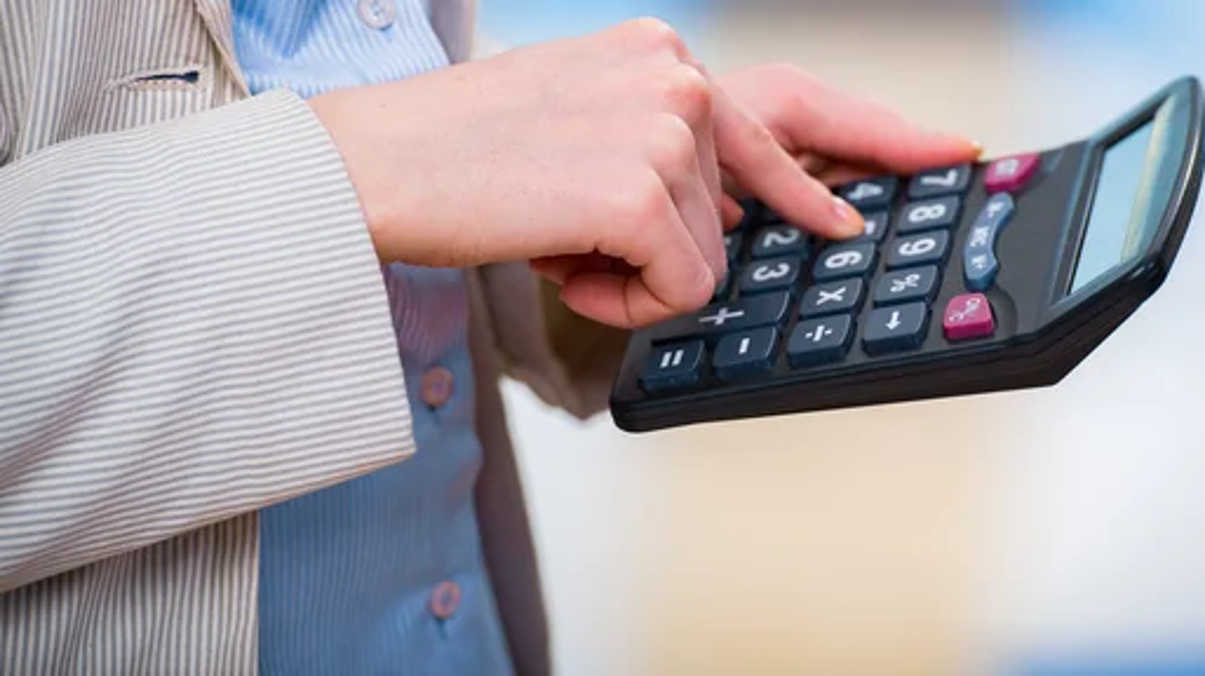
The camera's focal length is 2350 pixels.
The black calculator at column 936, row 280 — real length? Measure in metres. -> 0.165 m
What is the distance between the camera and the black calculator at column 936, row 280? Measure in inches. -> 24.5 in
